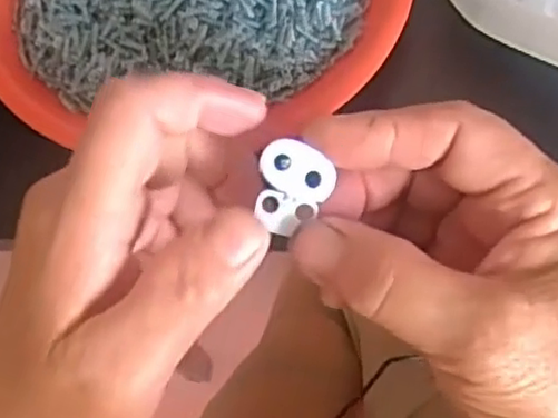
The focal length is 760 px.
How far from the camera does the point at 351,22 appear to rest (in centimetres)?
32.6

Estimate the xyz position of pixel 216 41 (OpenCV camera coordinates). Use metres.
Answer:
(-0.027, -0.072, 0.325)

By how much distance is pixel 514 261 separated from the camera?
20.6 cm

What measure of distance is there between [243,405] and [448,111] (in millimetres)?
448

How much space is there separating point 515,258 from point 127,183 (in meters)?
0.107

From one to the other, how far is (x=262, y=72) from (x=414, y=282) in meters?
0.151

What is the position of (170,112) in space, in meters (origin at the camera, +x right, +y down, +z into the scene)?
(-0.030, -0.026, 0.208)

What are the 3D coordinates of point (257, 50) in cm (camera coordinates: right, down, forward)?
(-0.9, -6.8, 32.4)

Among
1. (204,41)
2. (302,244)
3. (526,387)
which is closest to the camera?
(526,387)

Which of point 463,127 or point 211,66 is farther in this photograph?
point 211,66

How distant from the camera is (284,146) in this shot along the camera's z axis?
22.0 centimetres

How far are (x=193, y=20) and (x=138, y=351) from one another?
6.92 inches

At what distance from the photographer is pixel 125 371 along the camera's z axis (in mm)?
194

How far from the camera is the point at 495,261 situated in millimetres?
208

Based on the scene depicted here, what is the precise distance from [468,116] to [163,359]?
0.107 metres

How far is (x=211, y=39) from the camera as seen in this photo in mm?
325

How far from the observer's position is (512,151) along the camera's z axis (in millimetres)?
210

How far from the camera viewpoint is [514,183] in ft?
0.679

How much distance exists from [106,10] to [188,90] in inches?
5.32

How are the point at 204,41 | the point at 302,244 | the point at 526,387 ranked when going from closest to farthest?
the point at 526,387 → the point at 302,244 → the point at 204,41

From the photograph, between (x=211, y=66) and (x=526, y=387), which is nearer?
(x=526, y=387)

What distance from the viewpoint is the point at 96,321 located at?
19.8cm
